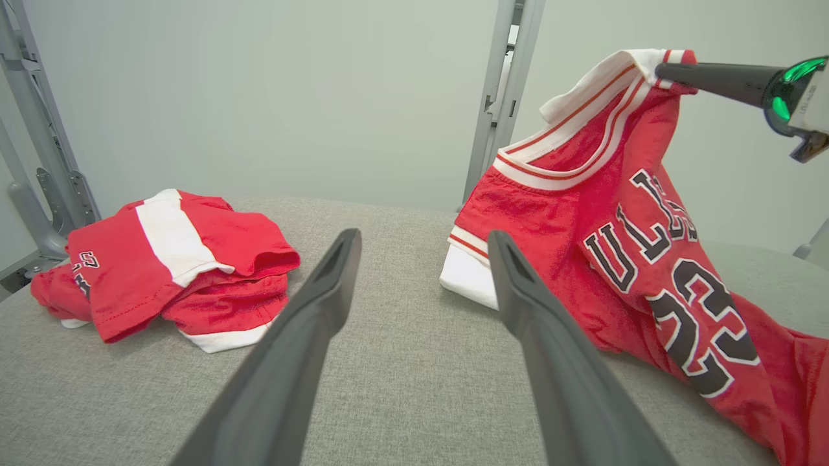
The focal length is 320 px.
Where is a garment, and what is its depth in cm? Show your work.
Position in the image: (185, 261)
Endpoints: (69, 259), (287, 280)
Apparent span = √((287 − 69)² + (280 − 259)²) = 219 px
True span ≈ 17.3 cm
Distance = focal length × true span ÷ apparent span = 320 × 17.3 ÷ 219 = 25.3 cm
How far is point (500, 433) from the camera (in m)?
0.199
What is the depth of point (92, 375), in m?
0.204
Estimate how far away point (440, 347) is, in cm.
24.8
